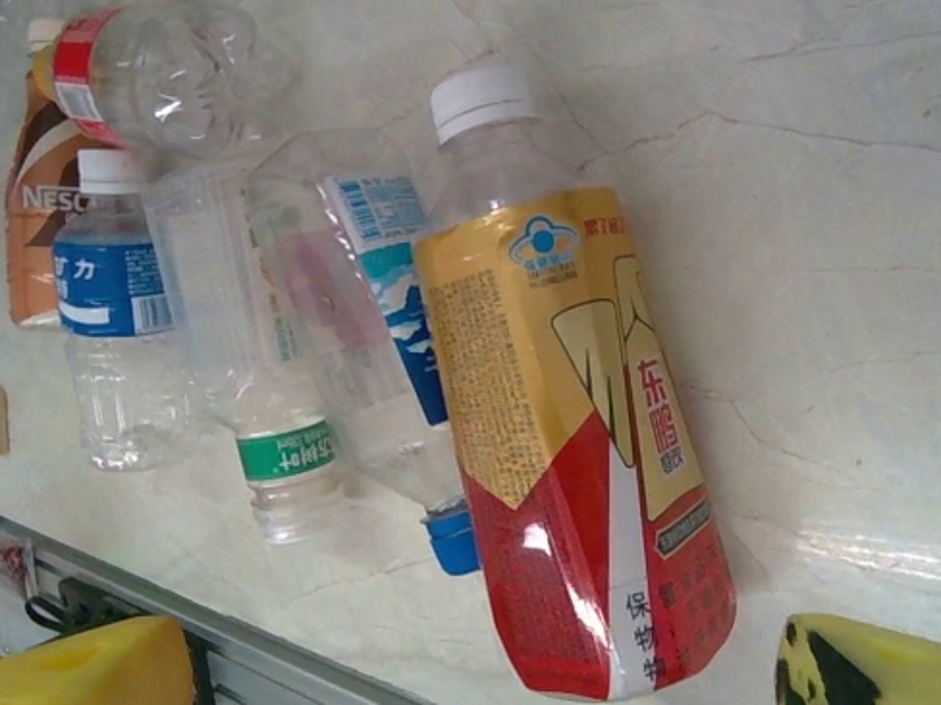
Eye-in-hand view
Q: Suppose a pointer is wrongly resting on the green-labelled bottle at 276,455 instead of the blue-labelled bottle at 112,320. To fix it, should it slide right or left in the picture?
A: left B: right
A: A
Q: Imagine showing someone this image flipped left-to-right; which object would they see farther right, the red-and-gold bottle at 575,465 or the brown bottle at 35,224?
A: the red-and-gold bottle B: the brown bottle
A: B
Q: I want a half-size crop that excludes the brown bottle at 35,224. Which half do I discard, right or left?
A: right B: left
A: B
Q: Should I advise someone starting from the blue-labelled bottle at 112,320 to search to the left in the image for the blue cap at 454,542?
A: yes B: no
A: B
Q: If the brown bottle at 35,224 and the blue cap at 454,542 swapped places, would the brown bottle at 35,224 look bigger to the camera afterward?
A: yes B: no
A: A
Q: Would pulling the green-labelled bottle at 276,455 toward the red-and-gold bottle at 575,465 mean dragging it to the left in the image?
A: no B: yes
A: A
